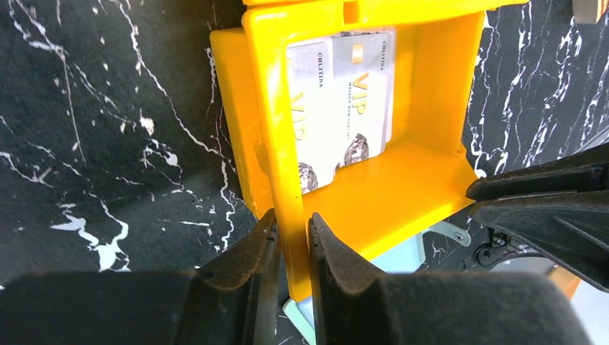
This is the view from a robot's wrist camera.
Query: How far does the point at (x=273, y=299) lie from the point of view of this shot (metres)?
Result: 0.10
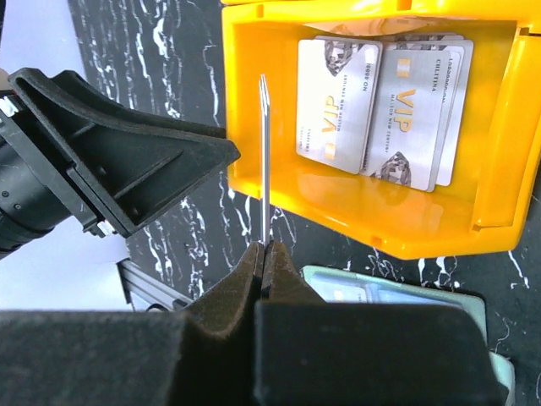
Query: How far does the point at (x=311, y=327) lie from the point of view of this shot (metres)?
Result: 0.03
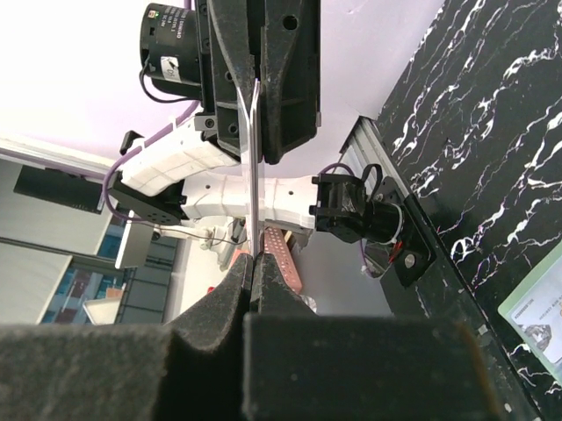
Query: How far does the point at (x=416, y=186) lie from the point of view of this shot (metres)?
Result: 0.58
